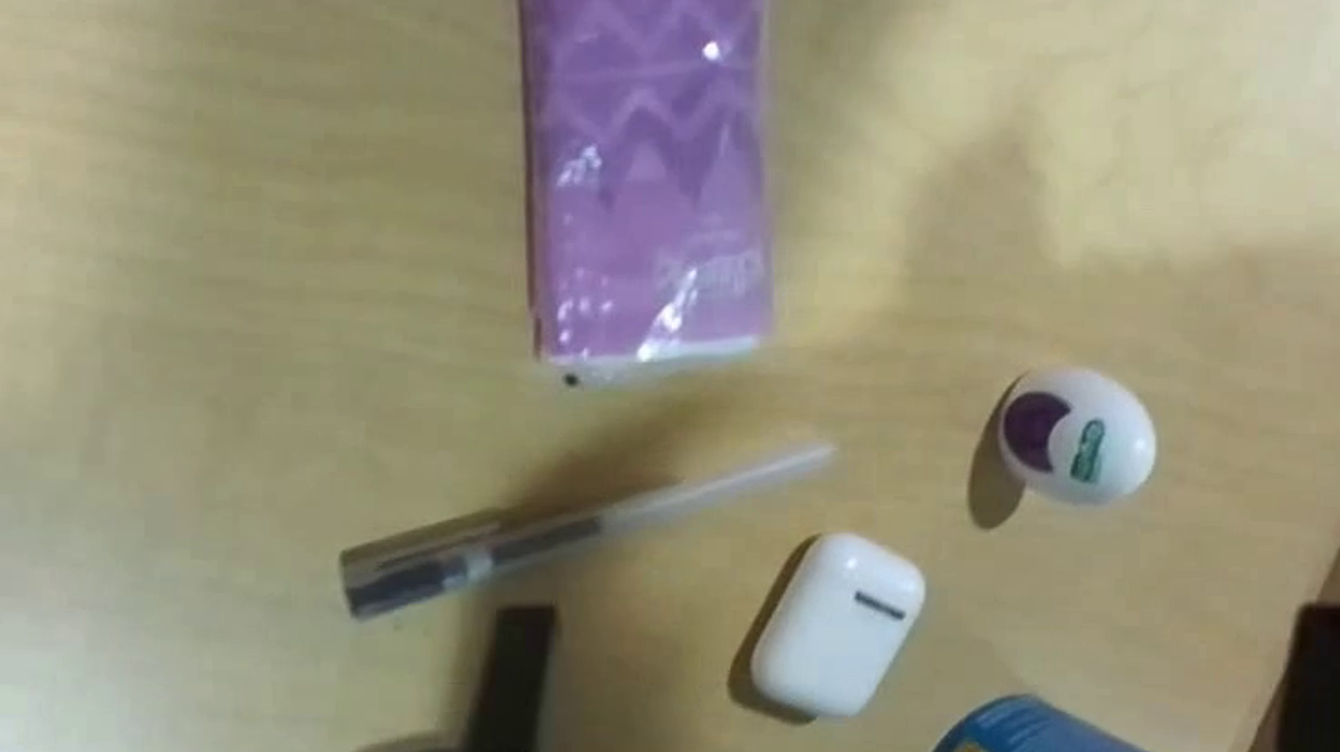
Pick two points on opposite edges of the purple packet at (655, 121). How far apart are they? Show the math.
Real size ~ 5.5 cm
Endpoints: (524, 123), (766, 121)
Size in the image = sqrt((766 - 524)**2 + (123 - 121)**2) = 242 px
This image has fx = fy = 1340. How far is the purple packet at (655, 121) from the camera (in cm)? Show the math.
Depth = focal length * real size / size in the image = 1340 * 5.5 / 242 = 30.5 cm
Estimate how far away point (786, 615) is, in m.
0.377
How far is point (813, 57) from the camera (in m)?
0.333
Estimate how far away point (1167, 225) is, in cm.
41.4
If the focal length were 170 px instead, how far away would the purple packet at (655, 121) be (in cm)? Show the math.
Depth = focal length * real size / size in the image = 170 * 5.5 / 242 = 3.9 cm
